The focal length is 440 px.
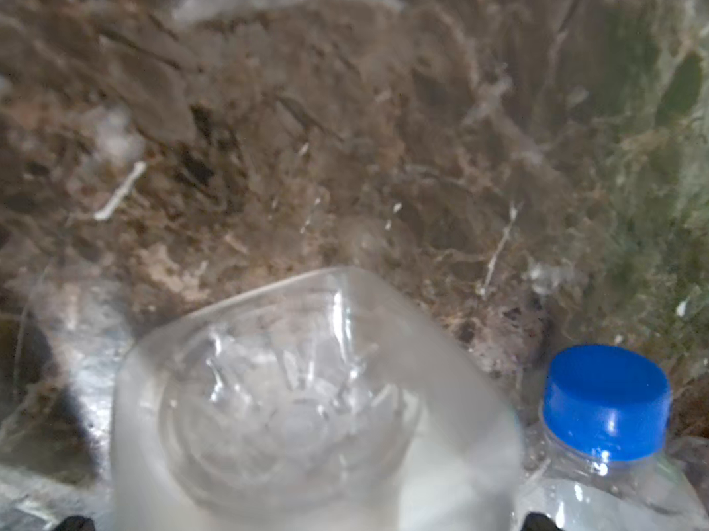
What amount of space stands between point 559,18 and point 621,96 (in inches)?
1.22

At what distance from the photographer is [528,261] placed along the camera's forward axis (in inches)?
5.19

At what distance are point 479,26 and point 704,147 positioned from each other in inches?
3.67

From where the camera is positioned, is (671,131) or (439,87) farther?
(671,131)

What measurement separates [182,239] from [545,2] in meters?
0.087

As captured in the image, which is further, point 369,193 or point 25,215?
point 369,193

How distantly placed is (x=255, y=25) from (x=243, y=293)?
0.157ft

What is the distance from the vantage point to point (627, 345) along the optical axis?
0.176 metres

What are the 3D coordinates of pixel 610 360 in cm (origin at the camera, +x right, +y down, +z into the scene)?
(7.5, 2.7, 14.2)

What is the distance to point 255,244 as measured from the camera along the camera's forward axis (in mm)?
90

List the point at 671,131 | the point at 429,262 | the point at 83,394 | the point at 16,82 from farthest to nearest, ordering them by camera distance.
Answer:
the point at 671,131
the point at 429,262
the point at 83,394
the point at 16,82

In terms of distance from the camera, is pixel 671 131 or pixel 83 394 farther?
pixel 671 131

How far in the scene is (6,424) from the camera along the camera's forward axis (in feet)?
0.262

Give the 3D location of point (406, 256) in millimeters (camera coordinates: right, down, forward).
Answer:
(12, -2, 110)

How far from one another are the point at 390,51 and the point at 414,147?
1.9cm

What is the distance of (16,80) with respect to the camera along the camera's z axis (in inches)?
2.43

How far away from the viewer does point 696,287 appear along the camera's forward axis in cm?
18.1

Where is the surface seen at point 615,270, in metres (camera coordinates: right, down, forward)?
(0.082, 0.002, 0.153)

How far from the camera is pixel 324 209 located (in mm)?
95

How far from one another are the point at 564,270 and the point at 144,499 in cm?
12.7

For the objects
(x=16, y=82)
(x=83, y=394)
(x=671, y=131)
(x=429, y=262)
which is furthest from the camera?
(x=671, y=131)

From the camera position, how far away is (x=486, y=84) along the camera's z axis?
101 mm

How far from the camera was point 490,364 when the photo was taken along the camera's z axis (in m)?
0.144
